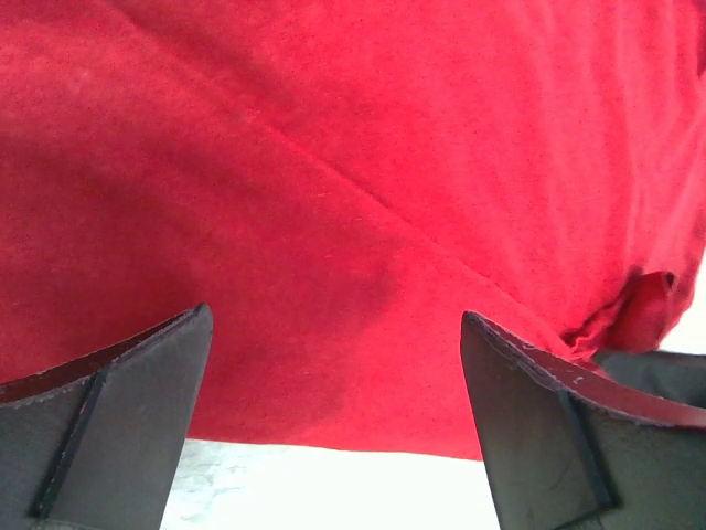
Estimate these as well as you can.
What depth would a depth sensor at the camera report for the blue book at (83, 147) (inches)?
not in frame
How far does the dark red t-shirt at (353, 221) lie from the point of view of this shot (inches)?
7.3 inches
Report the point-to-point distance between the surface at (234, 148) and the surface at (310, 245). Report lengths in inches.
2.0 inches
